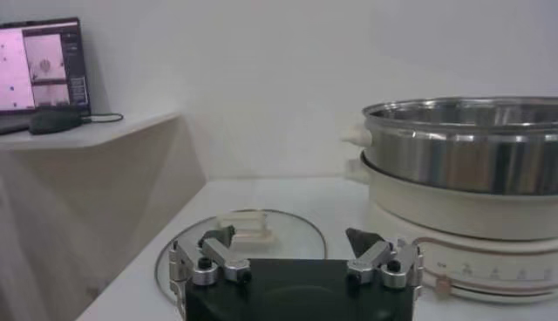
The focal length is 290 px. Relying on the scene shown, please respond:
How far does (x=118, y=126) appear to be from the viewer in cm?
60.3

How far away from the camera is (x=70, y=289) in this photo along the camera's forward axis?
1037mm

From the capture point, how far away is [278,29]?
726 mm

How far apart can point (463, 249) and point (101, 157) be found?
94.3cm

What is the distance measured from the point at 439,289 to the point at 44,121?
72.9 centimetres

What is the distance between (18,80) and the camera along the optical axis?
802 millimetres

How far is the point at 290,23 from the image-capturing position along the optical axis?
0.719 meters

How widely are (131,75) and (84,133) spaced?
34.0 centimetres

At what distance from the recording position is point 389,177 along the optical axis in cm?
37.0

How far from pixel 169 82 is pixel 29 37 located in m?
0.397

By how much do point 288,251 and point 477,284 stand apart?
269mm

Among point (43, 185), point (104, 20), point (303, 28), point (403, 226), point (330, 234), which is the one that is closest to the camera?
point (403, 226)

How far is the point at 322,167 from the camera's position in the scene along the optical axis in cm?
80.5

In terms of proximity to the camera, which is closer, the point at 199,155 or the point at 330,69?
the point at 330,69

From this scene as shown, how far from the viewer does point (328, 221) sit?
56.8 cm

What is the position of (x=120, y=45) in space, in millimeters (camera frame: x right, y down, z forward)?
(-443, -321, 788)

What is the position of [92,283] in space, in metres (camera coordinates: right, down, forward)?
(-0.671, 0.436, 1.015)

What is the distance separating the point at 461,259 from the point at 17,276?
4.678ft

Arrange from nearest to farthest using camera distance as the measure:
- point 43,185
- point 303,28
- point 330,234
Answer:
1. point 330,234
2. point 303,28
3. point 43,185

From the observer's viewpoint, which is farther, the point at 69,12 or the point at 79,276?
the point at 79,276

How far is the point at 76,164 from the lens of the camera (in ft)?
2.920

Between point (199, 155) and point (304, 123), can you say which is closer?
point (304, 123)

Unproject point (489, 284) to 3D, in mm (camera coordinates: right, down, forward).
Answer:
(246, 144, 333)
